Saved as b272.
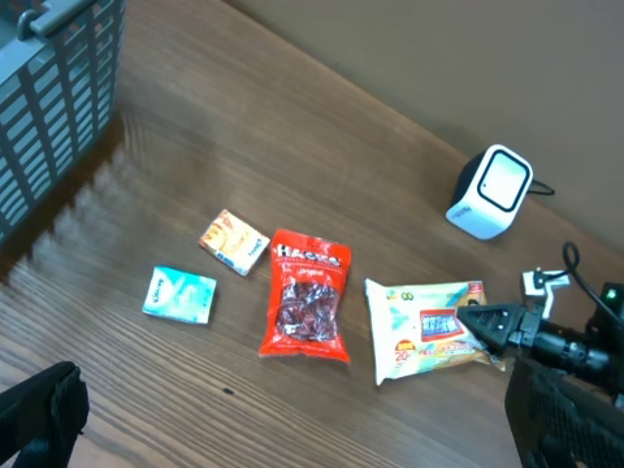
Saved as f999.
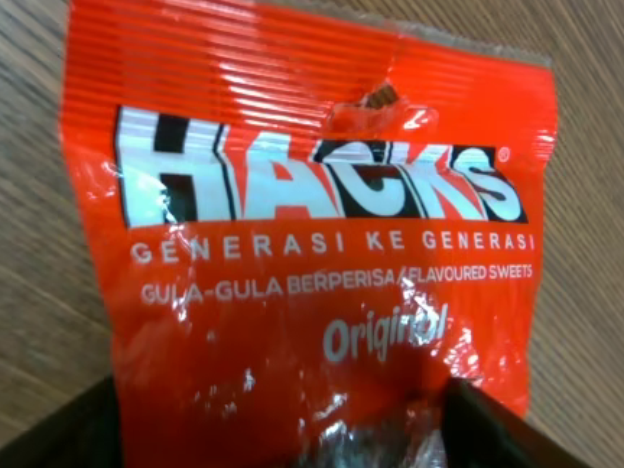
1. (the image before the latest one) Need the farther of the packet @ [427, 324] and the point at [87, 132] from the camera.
the packet @ [427, 324]
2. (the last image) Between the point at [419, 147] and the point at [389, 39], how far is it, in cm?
2.4 cm
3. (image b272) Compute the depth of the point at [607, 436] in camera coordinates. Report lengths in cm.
6.7 cm
